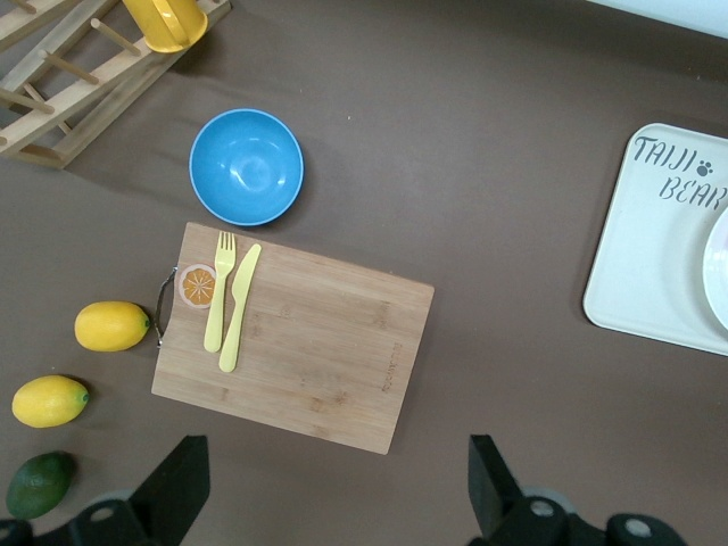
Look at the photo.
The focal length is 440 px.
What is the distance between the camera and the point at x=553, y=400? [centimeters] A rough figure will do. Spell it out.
Sixty centimetres.
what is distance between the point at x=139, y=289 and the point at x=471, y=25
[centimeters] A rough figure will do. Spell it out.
Fifty-five centimetres.
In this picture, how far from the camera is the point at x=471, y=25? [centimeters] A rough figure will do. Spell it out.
Fifty-five centimetres.
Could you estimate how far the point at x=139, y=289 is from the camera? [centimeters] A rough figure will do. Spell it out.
Fifty-nine centimetres.
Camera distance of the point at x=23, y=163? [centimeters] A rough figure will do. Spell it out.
Fifty-seven centimetres.
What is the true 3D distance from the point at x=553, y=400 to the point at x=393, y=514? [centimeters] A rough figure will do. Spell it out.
Twenty-seven centimetres.
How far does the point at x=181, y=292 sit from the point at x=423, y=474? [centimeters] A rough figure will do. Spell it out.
Forty-one centimetres.
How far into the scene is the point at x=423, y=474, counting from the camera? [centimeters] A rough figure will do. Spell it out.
Sixty-one centimetres.
